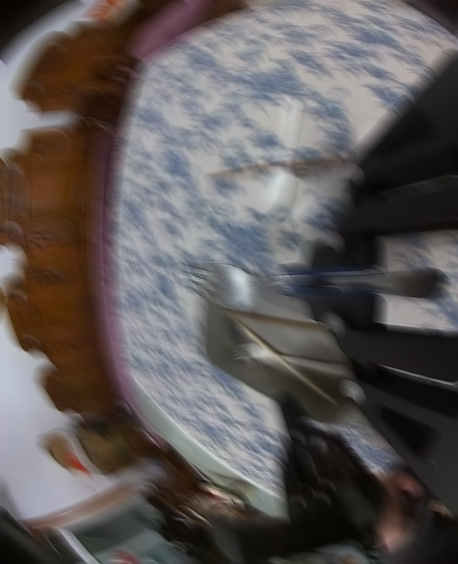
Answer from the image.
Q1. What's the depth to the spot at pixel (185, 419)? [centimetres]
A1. ~52.0 centimetres

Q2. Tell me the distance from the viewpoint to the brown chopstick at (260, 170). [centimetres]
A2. ~24.0 centimetres

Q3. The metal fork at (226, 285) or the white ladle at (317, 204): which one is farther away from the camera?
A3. the white ladle

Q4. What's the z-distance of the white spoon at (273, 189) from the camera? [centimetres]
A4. ~23.4 centimetres

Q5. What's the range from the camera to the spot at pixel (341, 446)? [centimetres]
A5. ~10.0 centimetres

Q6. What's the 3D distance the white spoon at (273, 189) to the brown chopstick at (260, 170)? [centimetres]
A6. ~3.4 centimetres

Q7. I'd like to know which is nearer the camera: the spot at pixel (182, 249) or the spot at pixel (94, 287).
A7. the spot at pixel (182, 249)

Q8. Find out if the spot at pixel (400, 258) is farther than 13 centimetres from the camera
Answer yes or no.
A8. yes

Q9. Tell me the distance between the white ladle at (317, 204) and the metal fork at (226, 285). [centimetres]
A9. ~13.7 centimetres

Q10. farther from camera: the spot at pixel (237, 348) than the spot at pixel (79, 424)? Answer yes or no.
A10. no

